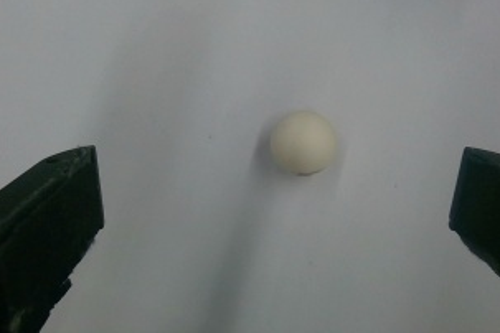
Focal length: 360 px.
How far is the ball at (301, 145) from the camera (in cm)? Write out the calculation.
Physical size: about 3.8 cm
Edges: (286, 114), (315, 172)
Size in the image = sqrt((315 - 286)^2 + (172 - 114)^2) = 65 px
Distance = focal length * physical size / size in the image = 360 * 3.8 / 65 = 21.0 cm
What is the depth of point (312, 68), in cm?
25.2
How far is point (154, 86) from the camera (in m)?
0.262
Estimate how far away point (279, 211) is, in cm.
23.1
